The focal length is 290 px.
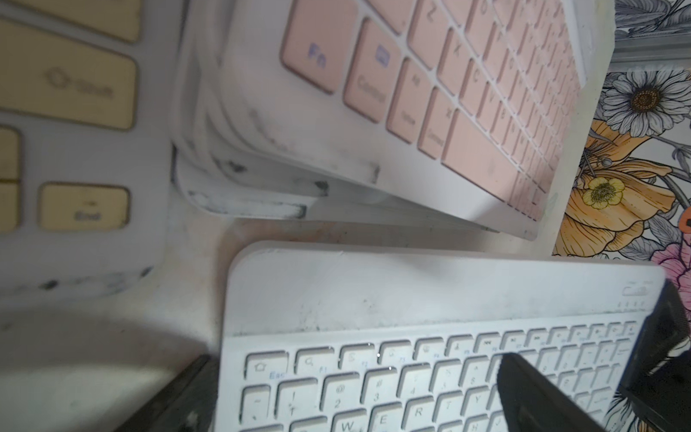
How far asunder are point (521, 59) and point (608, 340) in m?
0.172

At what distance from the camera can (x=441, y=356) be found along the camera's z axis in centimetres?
12.4

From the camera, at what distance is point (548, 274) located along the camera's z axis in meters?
0.134

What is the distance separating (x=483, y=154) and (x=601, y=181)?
0.604 m

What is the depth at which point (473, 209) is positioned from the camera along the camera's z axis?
0.120 m

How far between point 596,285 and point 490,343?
75mm

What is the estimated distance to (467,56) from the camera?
92 millimetres

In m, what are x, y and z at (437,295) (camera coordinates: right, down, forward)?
(0.037, 0.029, 0.114)

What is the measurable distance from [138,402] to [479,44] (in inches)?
5.84

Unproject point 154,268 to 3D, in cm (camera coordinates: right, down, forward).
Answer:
(-5.1, 1.3, 8.1)

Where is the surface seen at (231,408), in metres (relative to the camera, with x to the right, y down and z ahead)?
(-0.037, 0.059, 0.098)

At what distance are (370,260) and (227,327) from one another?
49mm

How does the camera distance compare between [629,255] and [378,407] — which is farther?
[629,255]

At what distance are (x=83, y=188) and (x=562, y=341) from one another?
21.1 centimetres

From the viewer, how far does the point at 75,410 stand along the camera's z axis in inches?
3.06

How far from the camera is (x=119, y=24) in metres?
0.060

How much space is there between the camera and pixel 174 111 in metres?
0.069

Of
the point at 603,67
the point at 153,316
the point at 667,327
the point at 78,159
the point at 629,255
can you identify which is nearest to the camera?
the point at 78,159

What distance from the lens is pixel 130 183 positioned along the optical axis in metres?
0.071

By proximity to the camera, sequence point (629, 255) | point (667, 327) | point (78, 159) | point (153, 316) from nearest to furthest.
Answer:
point (78, 159)
point (153, 316)
point (667, 327)
point (629, 255)

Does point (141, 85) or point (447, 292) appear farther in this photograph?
point (447, 292)

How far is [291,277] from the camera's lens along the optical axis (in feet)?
0.307

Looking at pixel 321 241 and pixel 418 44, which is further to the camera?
pixel 321 241
